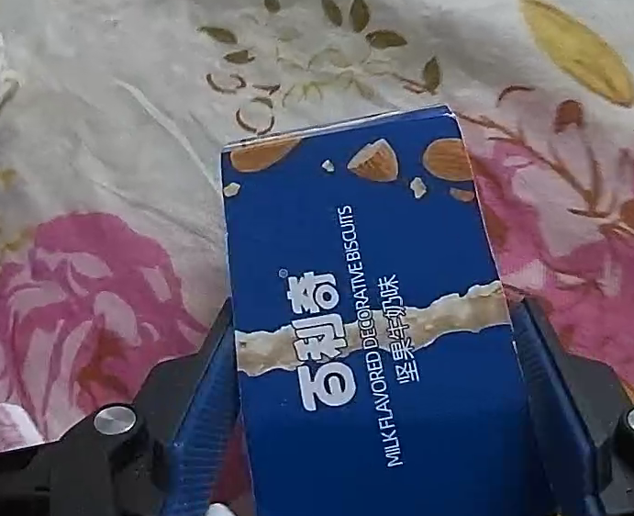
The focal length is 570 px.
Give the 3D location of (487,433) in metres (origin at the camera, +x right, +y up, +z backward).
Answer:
(0.030, -0.032, -0.096)

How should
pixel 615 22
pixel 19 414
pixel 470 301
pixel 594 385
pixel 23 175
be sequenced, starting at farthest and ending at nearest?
pixel 23 175, pixel 615 22, pixel 19 414, pixel 470 301, pixel 594 385

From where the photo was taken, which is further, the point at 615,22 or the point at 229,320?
the point at 615,22

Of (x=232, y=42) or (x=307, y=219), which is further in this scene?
(x=232, y=42)

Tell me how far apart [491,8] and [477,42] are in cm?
1.5

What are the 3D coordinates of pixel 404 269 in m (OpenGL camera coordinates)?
(0.017, -0.002, -0.109)

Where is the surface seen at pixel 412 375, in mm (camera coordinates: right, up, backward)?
(17, -22, -102)

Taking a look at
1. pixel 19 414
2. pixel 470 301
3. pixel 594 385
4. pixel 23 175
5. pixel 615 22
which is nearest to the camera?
pixel 594 385

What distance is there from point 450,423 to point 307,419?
0.026 m

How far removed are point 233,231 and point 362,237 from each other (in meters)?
0.027

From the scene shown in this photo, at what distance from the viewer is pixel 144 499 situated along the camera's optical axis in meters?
0.071

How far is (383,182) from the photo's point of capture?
0.117 metres

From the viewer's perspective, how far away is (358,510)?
3.71 inches

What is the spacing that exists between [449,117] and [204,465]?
0.287 feet

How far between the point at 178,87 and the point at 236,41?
0.026 m

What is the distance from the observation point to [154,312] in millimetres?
154

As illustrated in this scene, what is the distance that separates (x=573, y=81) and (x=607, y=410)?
0.114 m

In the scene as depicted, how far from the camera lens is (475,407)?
98 mm

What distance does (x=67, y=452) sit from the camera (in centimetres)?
7.3

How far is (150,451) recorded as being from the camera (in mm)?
80

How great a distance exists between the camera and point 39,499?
72mm

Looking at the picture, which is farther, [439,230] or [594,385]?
[439,230]

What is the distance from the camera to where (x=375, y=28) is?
0.174 meters
